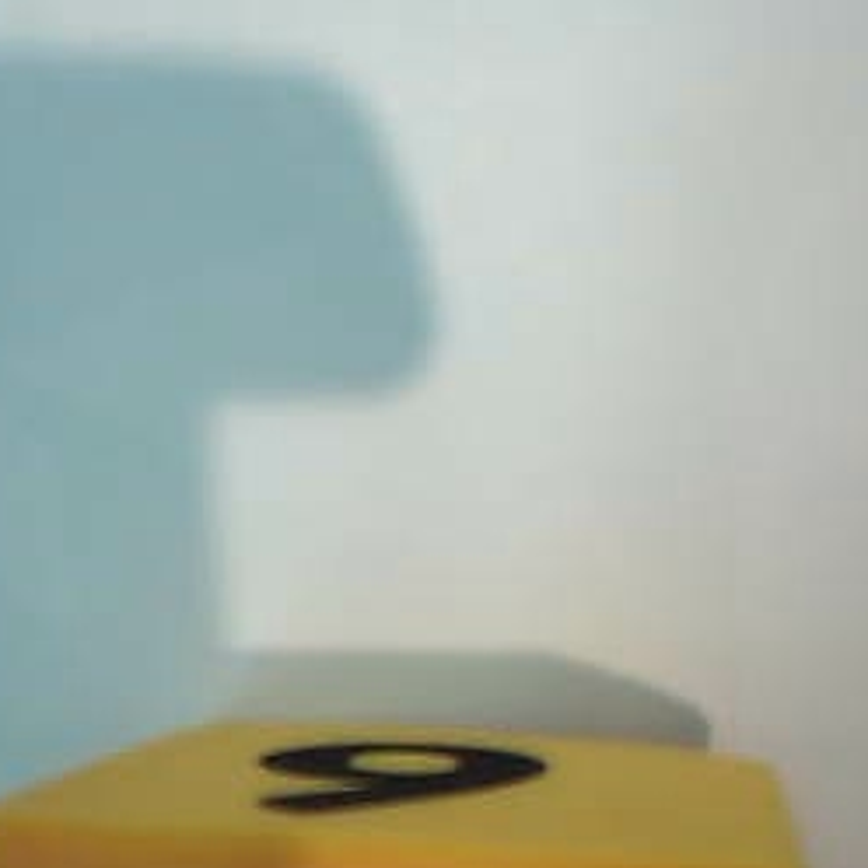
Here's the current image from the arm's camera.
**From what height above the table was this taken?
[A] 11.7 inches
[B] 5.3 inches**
[B]

